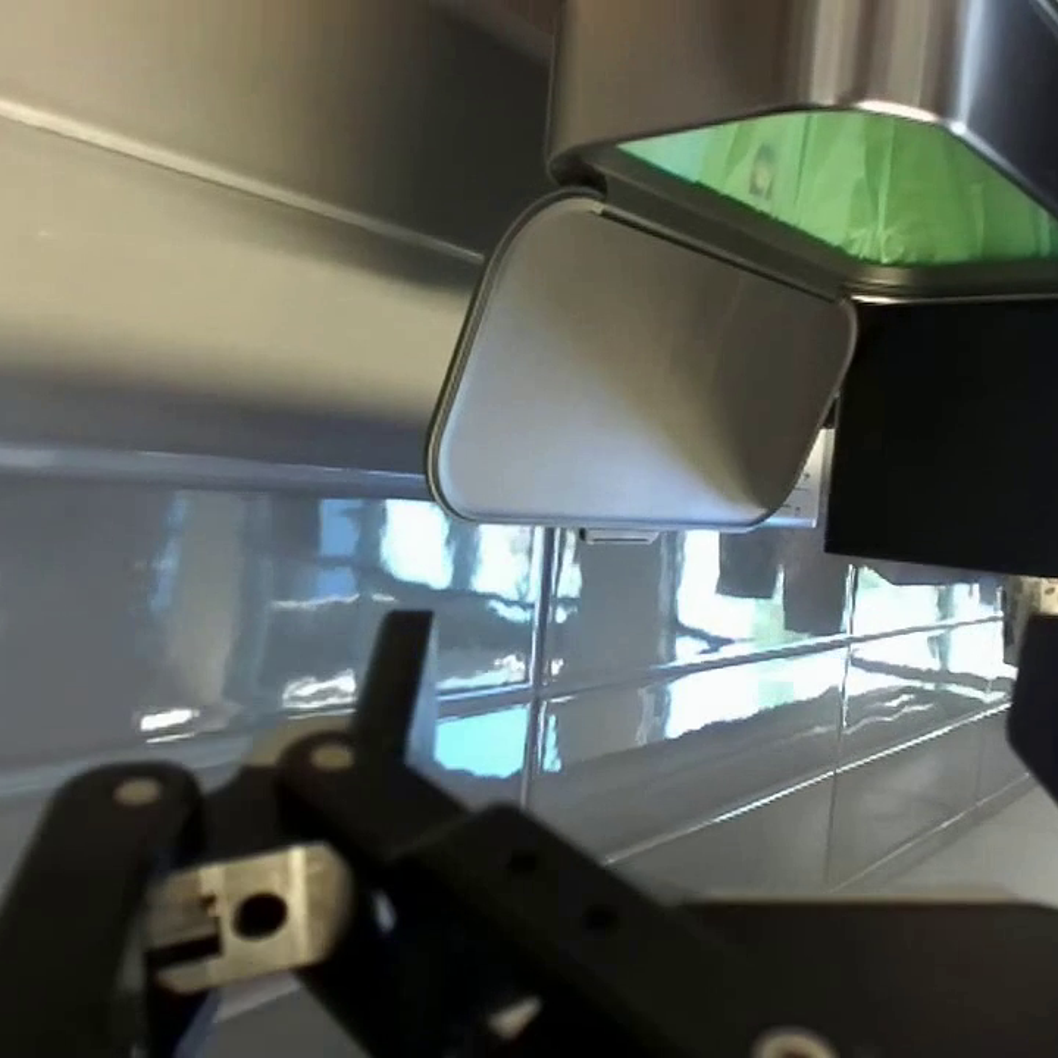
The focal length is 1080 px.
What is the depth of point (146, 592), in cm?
38.6
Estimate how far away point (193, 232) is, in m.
0.376
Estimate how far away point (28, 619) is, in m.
0.355
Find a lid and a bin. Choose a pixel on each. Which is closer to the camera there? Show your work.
Lid: at (642, 366), depth ≈ 39.7 cm
Bin: at (748, 59), depth ≈ 26.9 cm
Compare the depths: 26.9 < 39.7
Answer: bin
